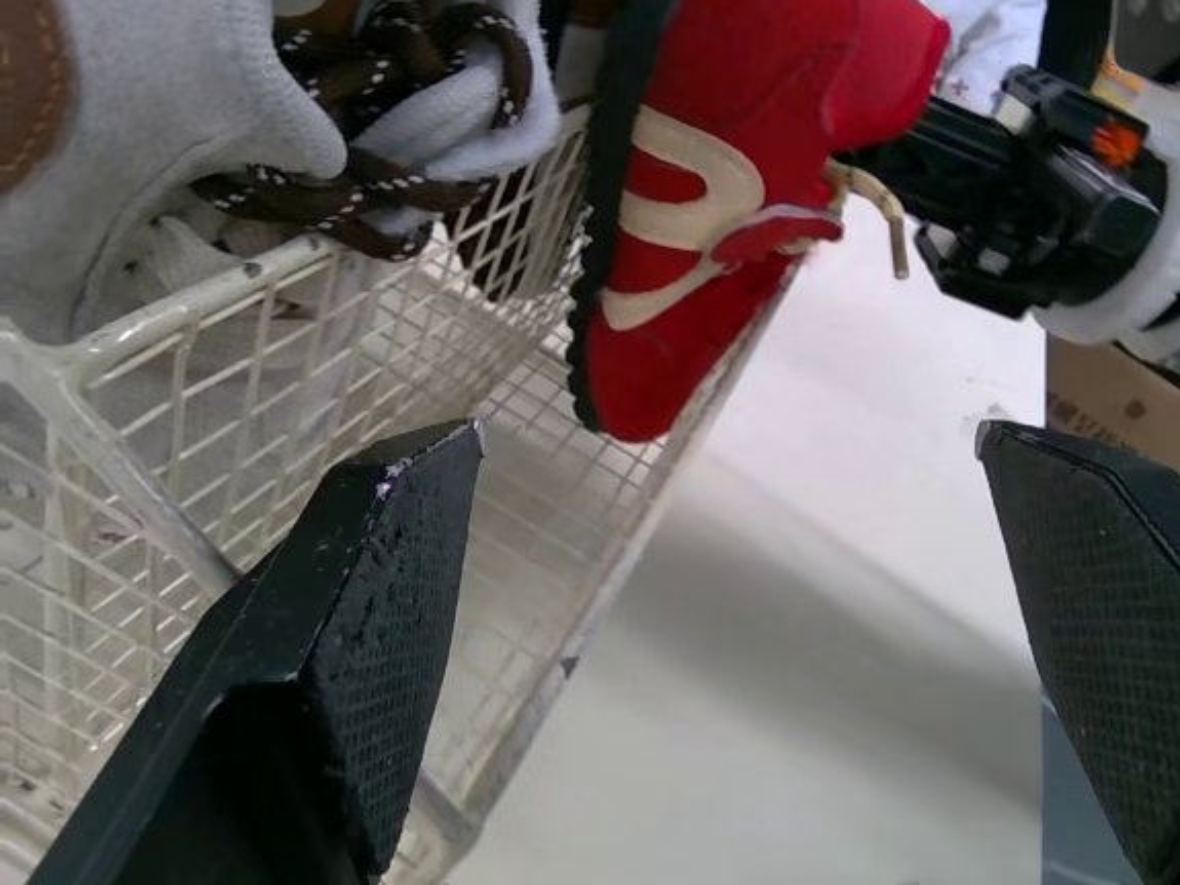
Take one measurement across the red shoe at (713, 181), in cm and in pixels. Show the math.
Actual span ~ 6.1 cm
Opposite edges: (596, 123), (827, 239)
Apparent span = sqrt((827 - 596)**2 + (239 - 123)**2) = 258 px
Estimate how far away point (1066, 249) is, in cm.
21.2
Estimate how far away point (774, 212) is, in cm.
18.6
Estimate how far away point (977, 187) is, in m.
0.21
